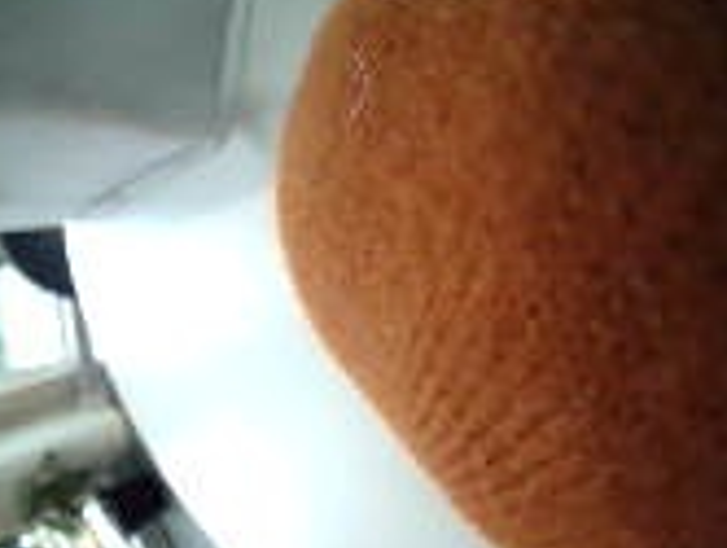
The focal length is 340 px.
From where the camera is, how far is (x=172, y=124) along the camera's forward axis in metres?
0.085

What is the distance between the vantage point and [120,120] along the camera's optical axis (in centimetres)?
7.1

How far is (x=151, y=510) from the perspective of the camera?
3.621 ft

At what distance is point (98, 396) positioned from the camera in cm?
134.2

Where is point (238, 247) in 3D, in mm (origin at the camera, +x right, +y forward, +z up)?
(-44, 117, 10)

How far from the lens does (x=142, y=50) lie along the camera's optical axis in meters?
0.072

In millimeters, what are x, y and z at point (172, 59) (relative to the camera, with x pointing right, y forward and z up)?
(-51, 81, 65)

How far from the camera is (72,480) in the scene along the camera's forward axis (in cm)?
98.5

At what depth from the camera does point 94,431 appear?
1148 mm

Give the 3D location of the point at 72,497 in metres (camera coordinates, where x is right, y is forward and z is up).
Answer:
(-1.264, 0.924, -0.956)

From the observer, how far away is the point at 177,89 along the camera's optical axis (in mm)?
84

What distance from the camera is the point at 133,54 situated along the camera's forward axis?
71 millimetres
